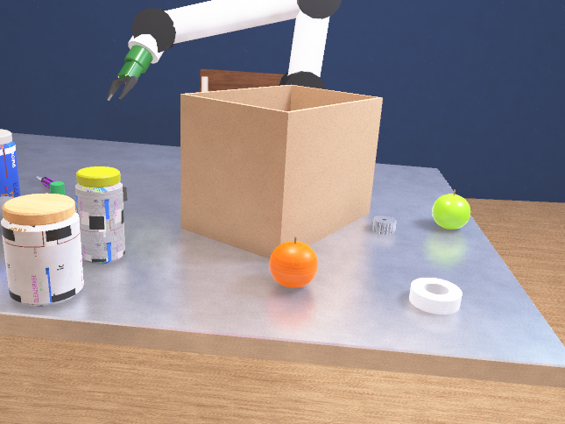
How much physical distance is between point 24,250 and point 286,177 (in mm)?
338

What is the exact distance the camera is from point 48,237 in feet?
1.990

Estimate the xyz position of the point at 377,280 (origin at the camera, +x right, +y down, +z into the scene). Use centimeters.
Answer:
(13.3, 9.7, 74.4)

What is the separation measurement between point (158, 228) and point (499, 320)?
1.771ft

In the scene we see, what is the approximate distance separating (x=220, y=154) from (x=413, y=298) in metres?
0.350

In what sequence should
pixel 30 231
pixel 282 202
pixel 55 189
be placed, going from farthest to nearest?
pixel 55 189 > pixel 282 202 > pixel 30 231

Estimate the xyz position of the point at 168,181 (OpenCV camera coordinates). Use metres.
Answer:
(-0.241, -0.064, 1.138)

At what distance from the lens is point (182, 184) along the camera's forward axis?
0.863 metres

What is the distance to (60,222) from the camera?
61.7 cm

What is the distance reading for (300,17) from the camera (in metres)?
1.199

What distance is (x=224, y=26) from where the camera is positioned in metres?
1.242

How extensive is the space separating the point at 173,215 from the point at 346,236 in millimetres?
308

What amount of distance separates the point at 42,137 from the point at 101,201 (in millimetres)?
859

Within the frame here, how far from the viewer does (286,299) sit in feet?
2.233

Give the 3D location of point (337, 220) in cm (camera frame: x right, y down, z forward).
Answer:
(9.5, 1.4, 91.3)

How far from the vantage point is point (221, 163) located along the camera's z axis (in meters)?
0.804

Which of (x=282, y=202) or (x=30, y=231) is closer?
(x=30, y=231)

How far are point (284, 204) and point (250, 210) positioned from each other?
62 millimetres

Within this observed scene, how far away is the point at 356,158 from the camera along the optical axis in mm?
918

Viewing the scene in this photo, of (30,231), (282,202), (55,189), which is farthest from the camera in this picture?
(55,189)

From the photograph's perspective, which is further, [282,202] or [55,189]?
[55,189]

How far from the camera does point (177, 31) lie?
1261 millimetres
